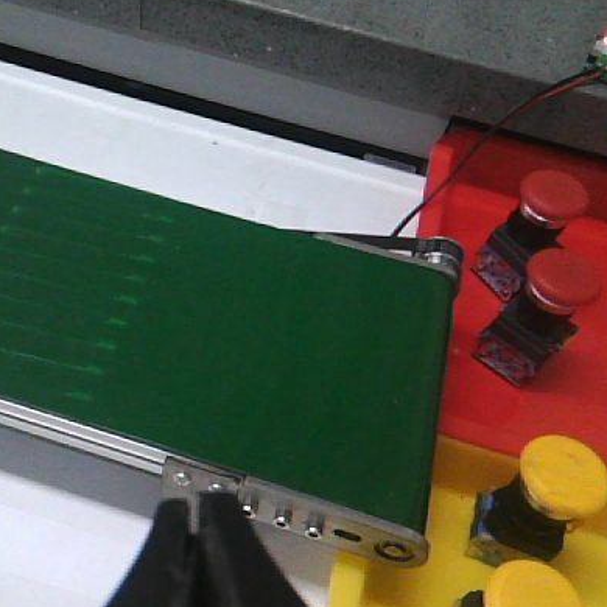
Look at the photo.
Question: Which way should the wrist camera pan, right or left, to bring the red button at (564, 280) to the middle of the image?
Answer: right

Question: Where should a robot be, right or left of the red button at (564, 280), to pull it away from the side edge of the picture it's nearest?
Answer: left

